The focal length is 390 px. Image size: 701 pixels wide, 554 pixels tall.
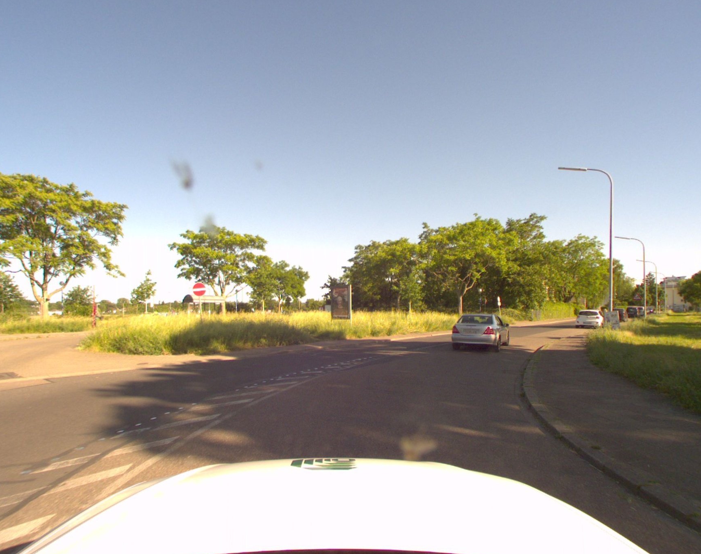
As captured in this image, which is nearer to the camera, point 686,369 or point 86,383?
point 686,369

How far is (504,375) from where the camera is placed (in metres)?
9.95

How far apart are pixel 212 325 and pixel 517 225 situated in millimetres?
42505

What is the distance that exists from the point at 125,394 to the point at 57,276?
34388 millimetres

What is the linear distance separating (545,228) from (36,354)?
5366 cm

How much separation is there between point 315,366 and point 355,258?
153 feet

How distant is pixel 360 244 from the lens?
57.9 meters

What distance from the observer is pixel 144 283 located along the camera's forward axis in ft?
120

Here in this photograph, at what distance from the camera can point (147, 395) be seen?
6.71 meters

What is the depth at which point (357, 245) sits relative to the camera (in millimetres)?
57982

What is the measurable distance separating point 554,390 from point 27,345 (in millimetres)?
23269

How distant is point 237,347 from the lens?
15.4 metres

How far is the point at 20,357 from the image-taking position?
44.1 ft

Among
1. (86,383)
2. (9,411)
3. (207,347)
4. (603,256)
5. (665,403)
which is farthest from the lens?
(603,256)

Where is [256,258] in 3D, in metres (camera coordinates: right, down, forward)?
(-11.45, -2.21, 47.20)

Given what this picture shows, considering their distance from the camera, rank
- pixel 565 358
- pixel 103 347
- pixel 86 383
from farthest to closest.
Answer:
pixel 103 347 > pixel 565 358 > pixel 86 383

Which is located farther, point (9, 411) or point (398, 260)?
point (398, 260)

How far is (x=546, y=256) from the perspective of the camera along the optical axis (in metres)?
50.7

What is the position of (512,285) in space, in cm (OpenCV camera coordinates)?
(2001, 123, 5161)

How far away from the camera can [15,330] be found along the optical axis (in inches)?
995

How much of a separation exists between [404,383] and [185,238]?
42299 mm

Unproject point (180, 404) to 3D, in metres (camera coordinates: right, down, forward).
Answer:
(-2.80, 2.07, 6.13)

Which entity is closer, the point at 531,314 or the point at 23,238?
the point at 23,238
